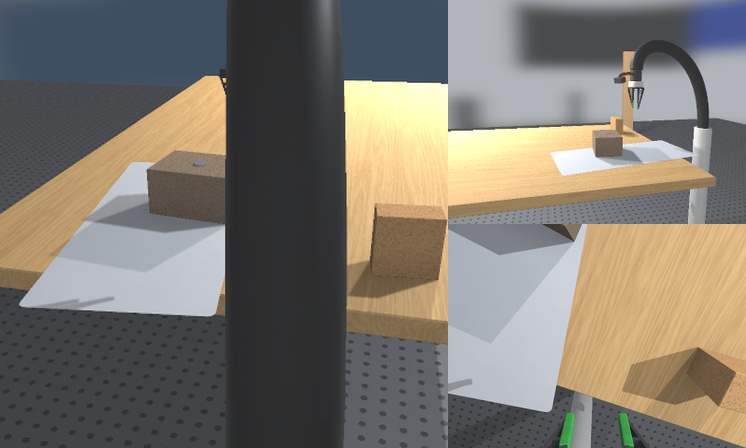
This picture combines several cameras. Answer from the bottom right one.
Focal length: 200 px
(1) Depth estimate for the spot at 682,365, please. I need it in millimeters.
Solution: 287 millimeters.
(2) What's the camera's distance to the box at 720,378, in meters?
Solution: 0.221 meters.
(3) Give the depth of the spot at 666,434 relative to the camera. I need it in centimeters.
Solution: 124.8 centimeters.
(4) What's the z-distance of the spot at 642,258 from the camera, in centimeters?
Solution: 24.9 centimeters.
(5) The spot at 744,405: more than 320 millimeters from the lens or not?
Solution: No.
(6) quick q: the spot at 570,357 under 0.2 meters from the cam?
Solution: No.
